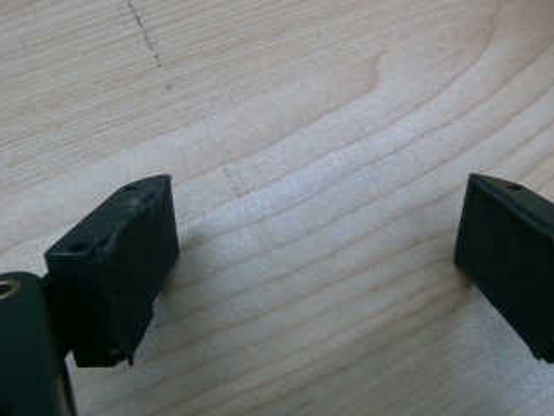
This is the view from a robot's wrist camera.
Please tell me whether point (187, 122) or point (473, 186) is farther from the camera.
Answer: point (187, 122)
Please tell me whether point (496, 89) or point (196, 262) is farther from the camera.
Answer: point (496, 89)
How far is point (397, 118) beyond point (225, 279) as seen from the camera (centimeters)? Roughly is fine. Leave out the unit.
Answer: 2
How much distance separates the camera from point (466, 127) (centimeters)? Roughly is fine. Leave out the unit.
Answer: 12
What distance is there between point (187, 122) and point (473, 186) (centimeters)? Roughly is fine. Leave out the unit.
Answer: 9
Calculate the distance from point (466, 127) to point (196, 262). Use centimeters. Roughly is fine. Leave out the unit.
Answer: 9
